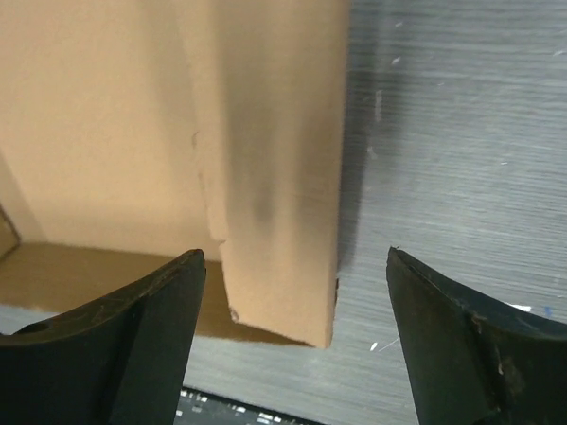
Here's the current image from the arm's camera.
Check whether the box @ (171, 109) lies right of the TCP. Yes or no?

no

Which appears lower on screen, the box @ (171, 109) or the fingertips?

the fingertips

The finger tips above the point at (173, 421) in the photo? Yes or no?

yes

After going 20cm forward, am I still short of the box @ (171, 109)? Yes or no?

no

